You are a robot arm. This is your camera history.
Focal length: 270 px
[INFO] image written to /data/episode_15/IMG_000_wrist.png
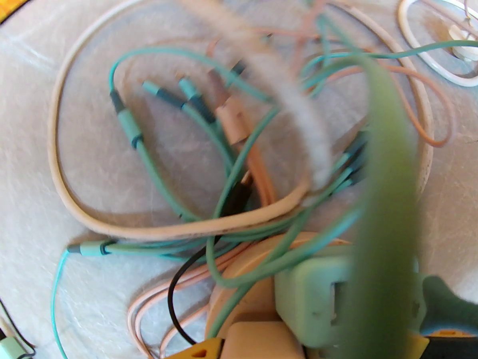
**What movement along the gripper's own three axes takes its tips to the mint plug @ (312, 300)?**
Right 1.9 cm, then up 3.3 cm, then back 1.4 cm.

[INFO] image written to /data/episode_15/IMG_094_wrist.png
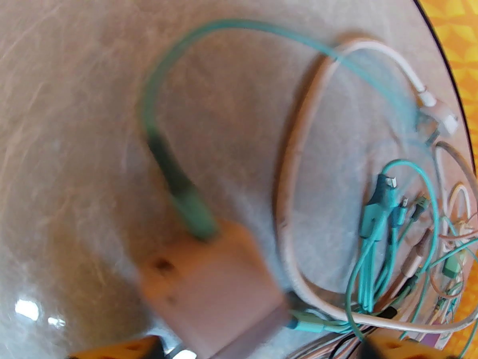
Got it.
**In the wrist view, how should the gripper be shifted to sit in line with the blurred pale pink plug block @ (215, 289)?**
Left 0.7 cm, then up 2.6 cm.

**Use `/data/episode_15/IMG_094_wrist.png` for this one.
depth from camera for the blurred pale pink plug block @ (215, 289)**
8.0 cm.

